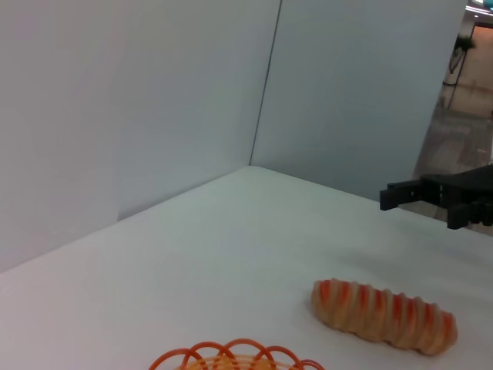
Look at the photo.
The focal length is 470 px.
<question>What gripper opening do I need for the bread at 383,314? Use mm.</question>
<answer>51 mm</answer>
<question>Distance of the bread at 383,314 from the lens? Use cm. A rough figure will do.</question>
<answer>44 cm</answer>
